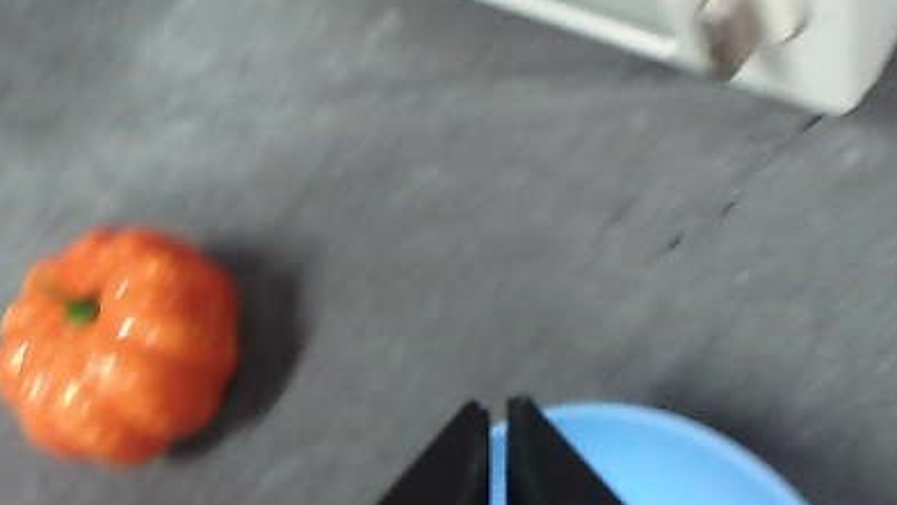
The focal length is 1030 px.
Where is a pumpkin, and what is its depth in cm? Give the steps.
Position in the image: (115, 343)
Opposite edges: (115, 229), (115, 465)
Apparent size = 465 − 229 = 236 px
Actual size ≈ 8.0 cm
Depth = focal length × actual size ÷ apparent size = 1030 × 8.0 ÷ 236 = 34.9 cm
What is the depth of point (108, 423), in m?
0.338
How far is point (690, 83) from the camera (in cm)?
38.4
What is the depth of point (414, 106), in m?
0.416
